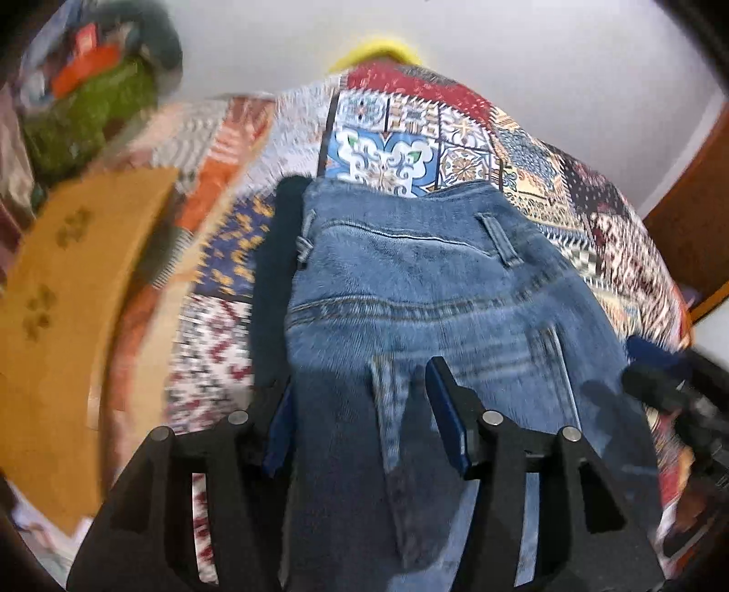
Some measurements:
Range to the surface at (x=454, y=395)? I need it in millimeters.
about 88 millimeters
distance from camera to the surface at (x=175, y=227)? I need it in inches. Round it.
about 14 inches
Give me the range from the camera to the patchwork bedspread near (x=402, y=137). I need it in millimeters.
about 292 millimeters
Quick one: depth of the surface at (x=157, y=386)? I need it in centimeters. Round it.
about 16 centimeters
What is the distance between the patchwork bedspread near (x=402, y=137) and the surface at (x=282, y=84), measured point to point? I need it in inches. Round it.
about 38 inches
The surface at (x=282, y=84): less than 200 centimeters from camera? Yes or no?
yes
